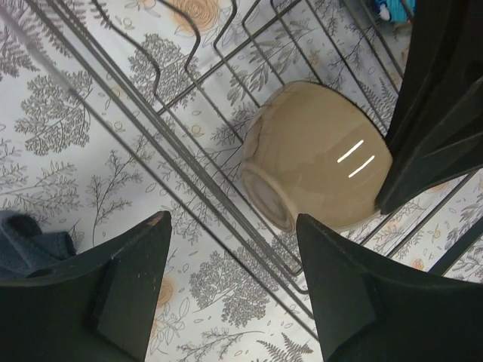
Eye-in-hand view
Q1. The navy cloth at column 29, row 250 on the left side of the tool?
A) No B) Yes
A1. B) Yes

